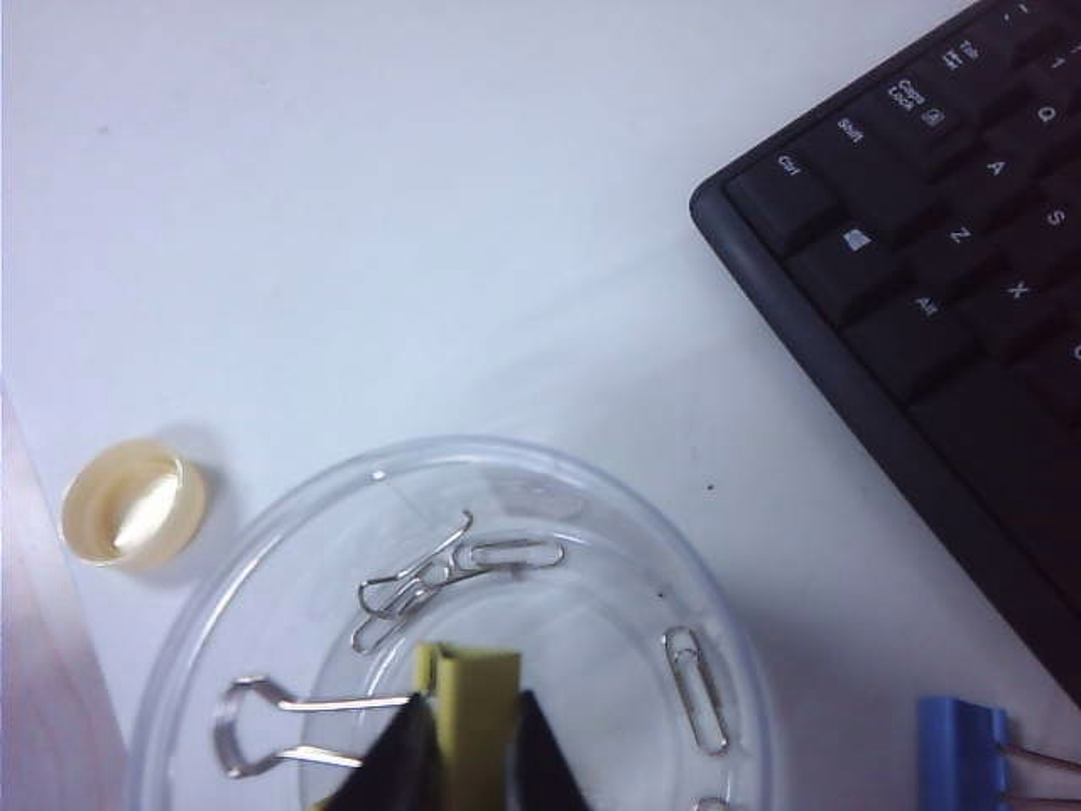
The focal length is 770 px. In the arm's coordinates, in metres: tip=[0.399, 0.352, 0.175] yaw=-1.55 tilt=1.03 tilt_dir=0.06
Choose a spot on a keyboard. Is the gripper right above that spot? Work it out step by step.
Keyboard: at (899, 232)
Where the gripper would land: (478, 702)
Error right in the picture ≈ 0.089 m
Error up in the picture ≈ 0.117 m
Picture right, in the arm's axes = (cos(yaw), sin(yaw)) = (cos(-1.55), sin(-1.55)) = (0.021, -1.000)
Picture up, in the arm's axes = (-sin(yaw), cos(yaw)) = (1.000, 0.021)
Move = error right * picture right + error up * picture up = 0.089 * (0.021, -1.000) + 0.117 * (1.000, 0.021) = (0.119, -0.087) m
New position = tip + move = (0.399, 0.352) + (0.119, -0.087) = (0.518, 0.265) m
Length of the move = sqrt(0.119^2 + (-0.087)^2) = 0.147 m
Lined up (within 0.02 m)? 0.147 >= 0.02, so no
